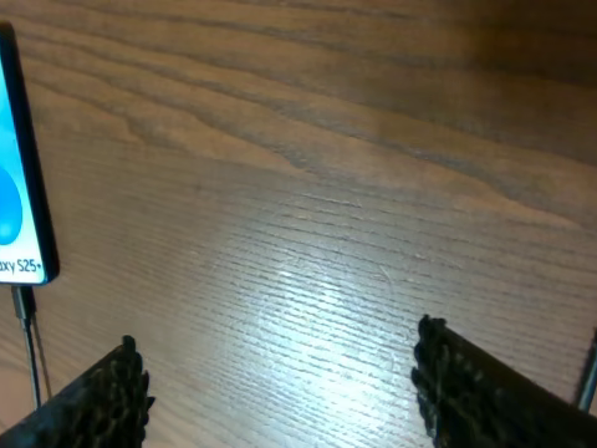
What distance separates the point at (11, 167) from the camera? Approximately 23.2 cm.
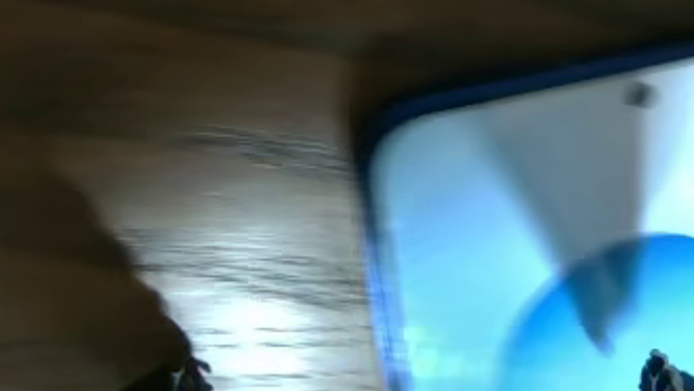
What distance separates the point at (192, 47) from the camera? Approximately 7.7 cm.
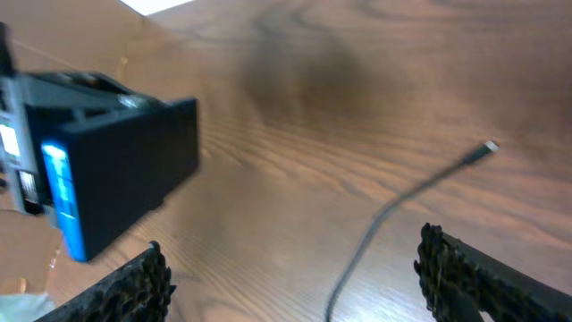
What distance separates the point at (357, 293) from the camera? Approximately 29.5 cm.
